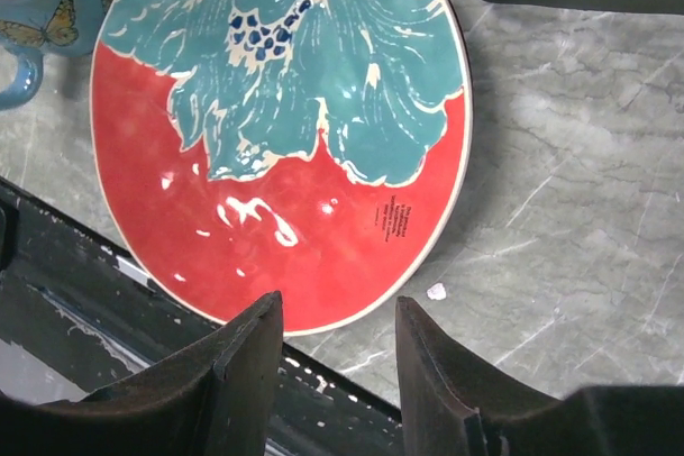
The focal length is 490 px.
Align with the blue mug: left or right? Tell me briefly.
Left!
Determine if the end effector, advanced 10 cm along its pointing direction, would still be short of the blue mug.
Yes.
